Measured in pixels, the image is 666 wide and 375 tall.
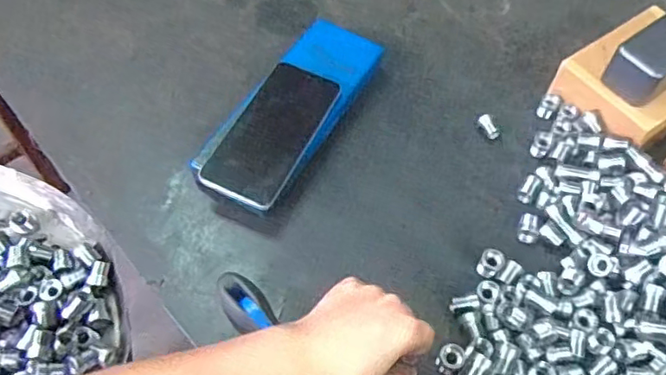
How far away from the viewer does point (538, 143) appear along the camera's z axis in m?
0.623

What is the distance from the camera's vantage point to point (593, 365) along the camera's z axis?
0.492 meters

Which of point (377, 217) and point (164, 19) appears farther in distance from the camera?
point (164, 19)

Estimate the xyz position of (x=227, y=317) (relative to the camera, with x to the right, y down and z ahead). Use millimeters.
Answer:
(-90, 110, 497)

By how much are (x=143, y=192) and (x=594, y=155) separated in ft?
1.516

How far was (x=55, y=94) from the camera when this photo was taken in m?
0.630

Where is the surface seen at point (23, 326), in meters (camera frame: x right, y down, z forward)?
(-0.273, 0.122, 0.521)

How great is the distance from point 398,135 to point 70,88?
1.177 feet

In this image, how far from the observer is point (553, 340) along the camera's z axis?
490 mm

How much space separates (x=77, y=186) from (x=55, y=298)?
113 mm

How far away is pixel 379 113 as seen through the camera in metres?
0.638

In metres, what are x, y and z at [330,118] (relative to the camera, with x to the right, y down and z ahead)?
(-0.002, -0.071, 0.599)

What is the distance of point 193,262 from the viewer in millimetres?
533

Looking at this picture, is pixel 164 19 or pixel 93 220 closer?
pixel 93 220

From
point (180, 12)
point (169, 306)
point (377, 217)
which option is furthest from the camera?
point (180, 12)

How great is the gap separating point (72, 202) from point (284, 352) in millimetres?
319

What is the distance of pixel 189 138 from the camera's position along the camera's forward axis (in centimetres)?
60.7

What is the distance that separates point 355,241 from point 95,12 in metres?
0.434

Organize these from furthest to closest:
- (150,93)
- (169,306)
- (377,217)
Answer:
1. (150,93)
2. (377,217)
3. (169,306)

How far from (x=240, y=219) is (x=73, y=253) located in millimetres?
173

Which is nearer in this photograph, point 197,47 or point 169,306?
point 169,306

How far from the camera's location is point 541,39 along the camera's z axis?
2.379ft

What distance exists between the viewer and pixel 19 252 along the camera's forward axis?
1.847 ft
